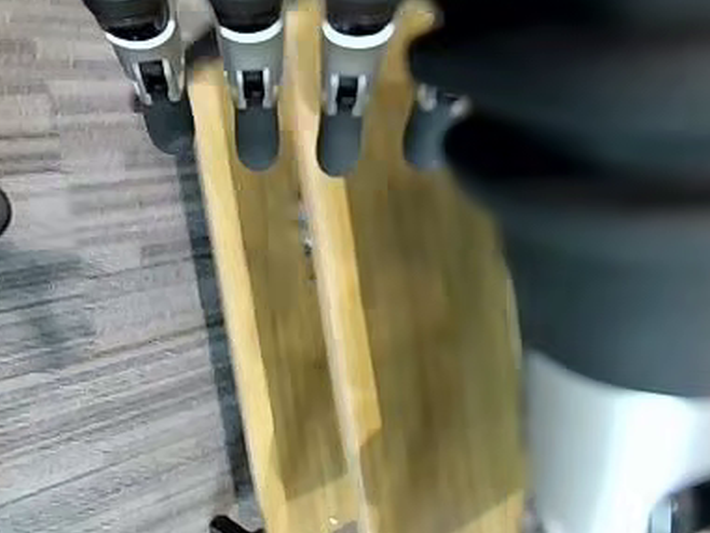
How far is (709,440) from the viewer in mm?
70

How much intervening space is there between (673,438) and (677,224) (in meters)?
0.029

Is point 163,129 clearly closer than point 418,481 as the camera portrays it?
Yes

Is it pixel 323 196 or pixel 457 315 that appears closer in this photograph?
pixel 323 196

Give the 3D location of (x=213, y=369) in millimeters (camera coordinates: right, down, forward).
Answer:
(-173, 127, 697)

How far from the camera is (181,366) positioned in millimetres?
674

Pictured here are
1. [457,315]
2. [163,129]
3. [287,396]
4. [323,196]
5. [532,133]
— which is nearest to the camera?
[532,133]

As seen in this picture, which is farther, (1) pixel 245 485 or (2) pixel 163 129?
(1) pixel 245 485

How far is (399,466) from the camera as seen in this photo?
0.481 metres

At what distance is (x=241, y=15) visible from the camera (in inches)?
4.81

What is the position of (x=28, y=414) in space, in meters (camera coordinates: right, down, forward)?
(-0.332, 0.151, 0.578)

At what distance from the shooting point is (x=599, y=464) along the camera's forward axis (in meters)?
0.074

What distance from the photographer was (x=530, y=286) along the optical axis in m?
0.068

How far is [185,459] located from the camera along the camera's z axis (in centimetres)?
67.4

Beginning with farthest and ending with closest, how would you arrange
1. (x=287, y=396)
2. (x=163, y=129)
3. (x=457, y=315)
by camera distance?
(x=287, y=396) → (x=457, y=315) → (x=163, y=129)

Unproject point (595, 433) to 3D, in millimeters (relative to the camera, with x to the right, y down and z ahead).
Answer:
(30, 21, 72)

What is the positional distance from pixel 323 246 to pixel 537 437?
0.369 m

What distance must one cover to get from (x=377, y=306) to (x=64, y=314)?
348 millimetres

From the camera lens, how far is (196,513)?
683 millimetres

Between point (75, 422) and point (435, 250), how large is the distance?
41.9 centimetres

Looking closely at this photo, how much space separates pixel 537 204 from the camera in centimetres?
6.2

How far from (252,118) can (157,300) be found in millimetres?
536
